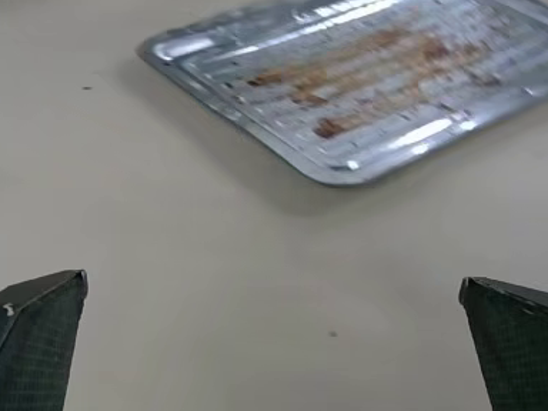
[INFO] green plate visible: NO
